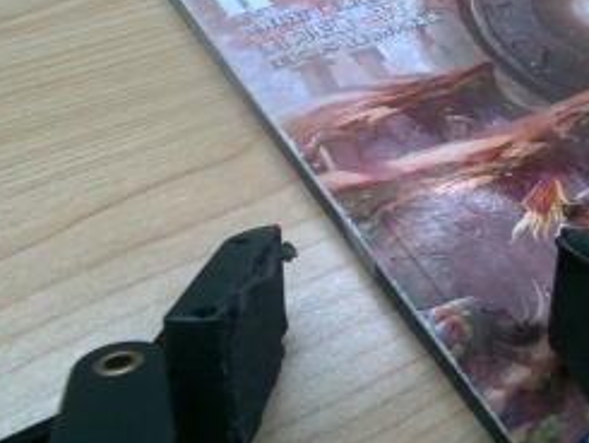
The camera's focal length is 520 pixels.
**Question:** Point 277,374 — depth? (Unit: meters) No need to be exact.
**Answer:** roughly 0.10 m

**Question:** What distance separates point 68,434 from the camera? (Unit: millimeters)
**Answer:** roughly 56 mm

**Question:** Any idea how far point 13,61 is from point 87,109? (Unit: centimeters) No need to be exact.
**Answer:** roughly 3 cm

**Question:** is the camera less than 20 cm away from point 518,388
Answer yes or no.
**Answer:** yes

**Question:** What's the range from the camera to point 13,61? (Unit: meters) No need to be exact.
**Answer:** roughly 0.16 m

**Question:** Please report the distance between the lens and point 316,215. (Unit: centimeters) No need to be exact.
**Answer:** roughly 13 cm

